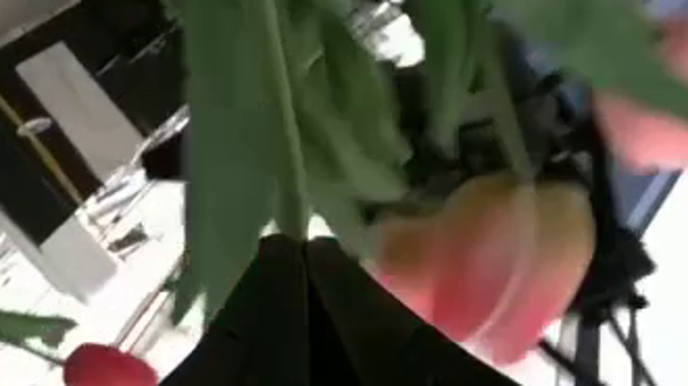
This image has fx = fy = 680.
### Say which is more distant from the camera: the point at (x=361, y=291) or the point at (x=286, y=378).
The point at (x=361, y=291)

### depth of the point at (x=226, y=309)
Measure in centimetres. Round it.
8 centimetres

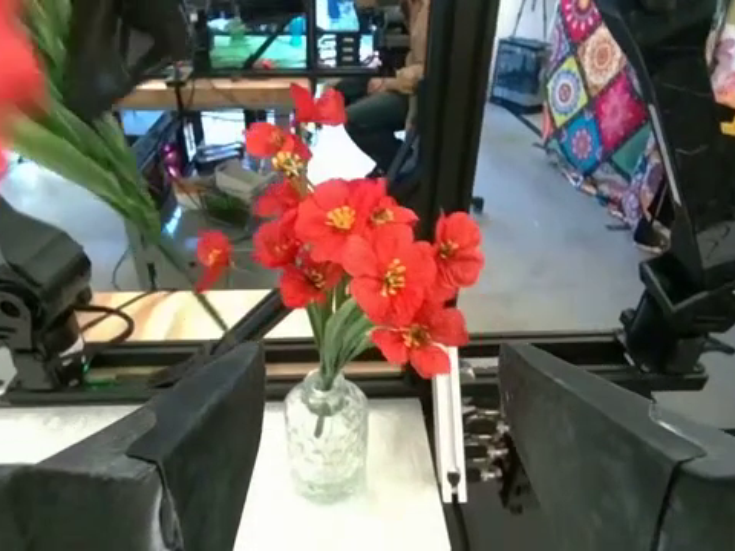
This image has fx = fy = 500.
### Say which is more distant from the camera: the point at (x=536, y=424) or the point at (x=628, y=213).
The point at (x=628, y=213)

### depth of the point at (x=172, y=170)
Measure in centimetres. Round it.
210 centimetres

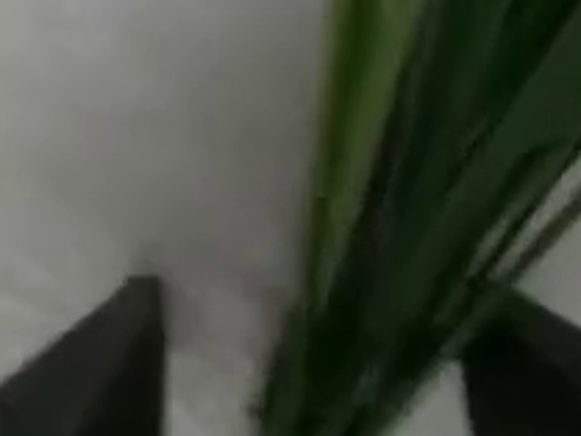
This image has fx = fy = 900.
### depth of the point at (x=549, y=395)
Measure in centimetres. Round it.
8 centimetres

